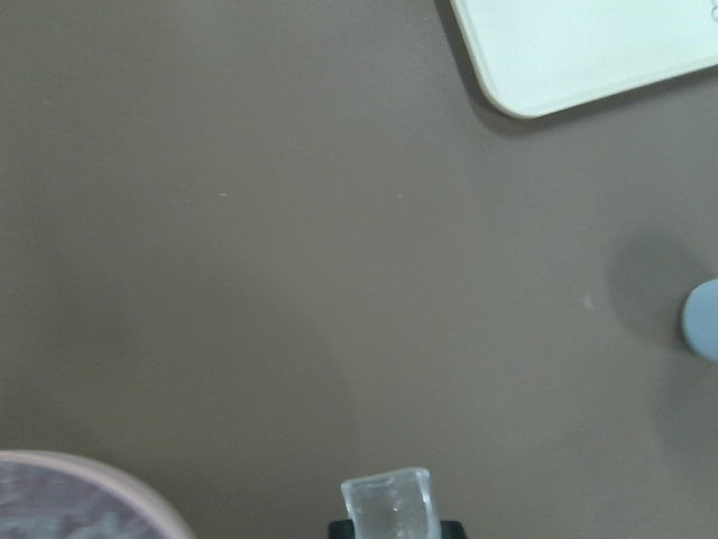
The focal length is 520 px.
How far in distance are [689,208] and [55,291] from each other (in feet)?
1.431

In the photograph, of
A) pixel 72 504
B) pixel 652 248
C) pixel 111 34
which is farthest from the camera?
pixel 652 248

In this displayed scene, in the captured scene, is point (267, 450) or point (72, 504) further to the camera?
point (267, 450)

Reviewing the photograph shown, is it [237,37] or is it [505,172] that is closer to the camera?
[237,37]

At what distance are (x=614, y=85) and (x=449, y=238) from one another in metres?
0.174

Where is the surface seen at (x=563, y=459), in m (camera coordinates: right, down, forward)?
(0.137, 0.125, 0.349)

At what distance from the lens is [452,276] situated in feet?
1.143

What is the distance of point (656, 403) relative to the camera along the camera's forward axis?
367 millimetres

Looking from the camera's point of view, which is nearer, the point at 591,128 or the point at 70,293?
the point at 70,293

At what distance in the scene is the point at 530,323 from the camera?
35.5cm

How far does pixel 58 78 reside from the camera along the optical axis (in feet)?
1.035

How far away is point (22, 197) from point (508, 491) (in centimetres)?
35.0

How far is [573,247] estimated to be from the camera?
1.207 feet

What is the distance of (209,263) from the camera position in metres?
0.320

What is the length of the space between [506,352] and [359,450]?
11.7cm

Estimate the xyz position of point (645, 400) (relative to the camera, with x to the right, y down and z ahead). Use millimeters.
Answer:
(201, 90, 365)

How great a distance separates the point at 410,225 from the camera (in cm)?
34.7

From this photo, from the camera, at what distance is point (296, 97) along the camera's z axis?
342mm

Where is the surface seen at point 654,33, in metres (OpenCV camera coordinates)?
(0.227, -0.184, 0.399)

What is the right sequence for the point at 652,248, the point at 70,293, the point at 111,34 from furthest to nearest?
the point at 652,248 → the point at 111,34 → the point at 70,293

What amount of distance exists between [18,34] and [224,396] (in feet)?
0.829

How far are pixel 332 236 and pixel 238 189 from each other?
0.217ft

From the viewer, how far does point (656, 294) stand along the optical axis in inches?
14.82
